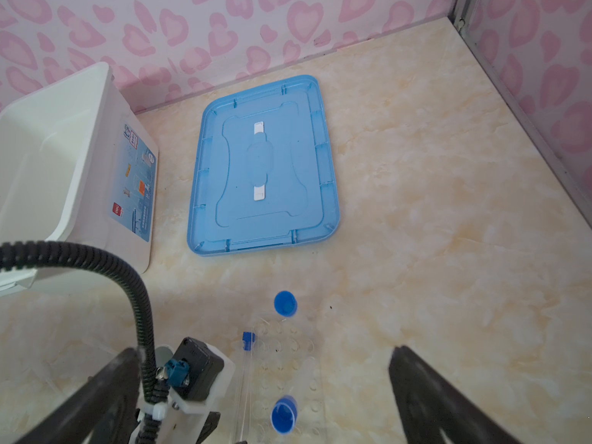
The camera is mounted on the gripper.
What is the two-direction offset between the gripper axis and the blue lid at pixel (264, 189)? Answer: 0.006 meters to the right; 0.071 meters down
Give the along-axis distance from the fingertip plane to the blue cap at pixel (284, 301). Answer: 0.080 meters
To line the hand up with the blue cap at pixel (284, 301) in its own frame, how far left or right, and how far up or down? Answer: 0.017 meters to the right; 0.050 meters down
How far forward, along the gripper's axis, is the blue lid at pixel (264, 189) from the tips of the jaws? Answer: 0.339 meters
